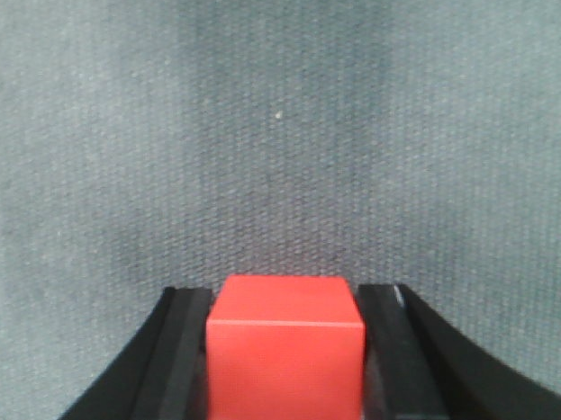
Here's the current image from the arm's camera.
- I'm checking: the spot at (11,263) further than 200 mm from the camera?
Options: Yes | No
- No
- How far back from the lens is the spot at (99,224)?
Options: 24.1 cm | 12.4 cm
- 12.4 cm
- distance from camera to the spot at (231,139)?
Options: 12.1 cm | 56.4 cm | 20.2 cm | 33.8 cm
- 12.1 cm
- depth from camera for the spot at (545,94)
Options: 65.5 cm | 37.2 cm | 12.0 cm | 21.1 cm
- 12.0 cm
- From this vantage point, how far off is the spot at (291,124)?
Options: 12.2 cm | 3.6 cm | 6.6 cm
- 12.2 cm
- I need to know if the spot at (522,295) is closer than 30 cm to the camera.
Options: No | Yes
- Yes
